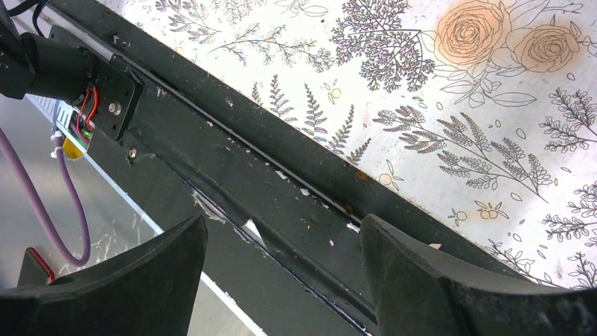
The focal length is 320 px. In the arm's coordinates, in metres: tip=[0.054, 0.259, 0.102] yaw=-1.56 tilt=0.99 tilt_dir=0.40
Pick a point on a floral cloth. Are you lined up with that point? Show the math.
Floral cloth: pixel (440, 89)
Where the gripper would land if lowered vertically: (352, 208)
Error right in the image ≈ 0.059 m
Error up in the image ≈ 0.078 m
Image right, in the arm's axes = (cos(yaw), sin(yaw)) = (cos(-1.56), sin(-1.56)) = (0.011, -1.000)
Image up, in the arm's axes = (-sin(yaw), cos(yaw)) = (1.000, 0.011)
Move = error right · image right + error up · image up = 0.059 · (0.011, -1.000) + 0.078 · (1.000, 0.011) = (0.079, -0.058) m
New position = tip + move = (0.054, 0.259) + (0.079, -0.058) = (0.133, 0.201) m
Distance to move = √(0.079² + (-0.058)²) = 0.098 m
Lined up (within 0.02 m)? 0.098 ≥ 0.02, so no
